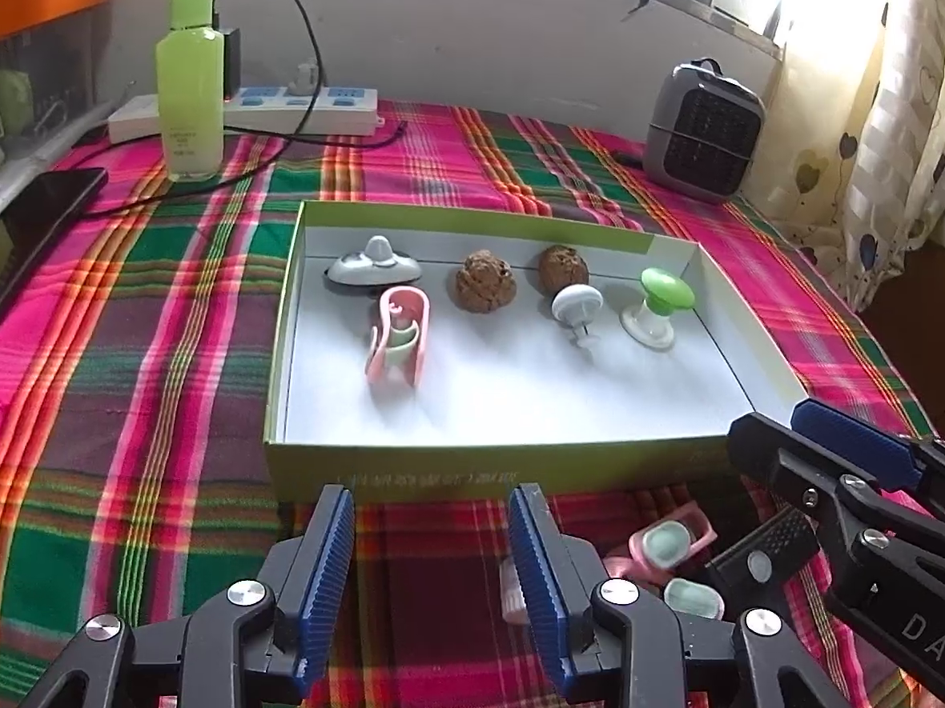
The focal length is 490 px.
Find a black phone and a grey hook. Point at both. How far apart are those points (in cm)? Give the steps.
Black phone: pixel (18, 246), depth ≈ 21.9 cm
Grey hook: pixel (371, 266), depth ≈ 21.8 cm
Difference in the image plane ≈ 22.9 cm
Depth difference = 21.9 - 21.8 = 0.1 cm
Straight-line distance = sqrt(difference in the image plane^2 + depth difference^2) = sqrt(22.9^2 + 0.1^2) = 22.9 cm
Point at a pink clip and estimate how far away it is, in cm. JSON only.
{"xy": [400, 338], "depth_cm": 20.7}
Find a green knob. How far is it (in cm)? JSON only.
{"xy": [663, 302], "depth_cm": 22.9}
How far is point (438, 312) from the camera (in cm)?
23.8
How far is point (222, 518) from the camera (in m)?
0.153
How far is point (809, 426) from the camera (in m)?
0.144
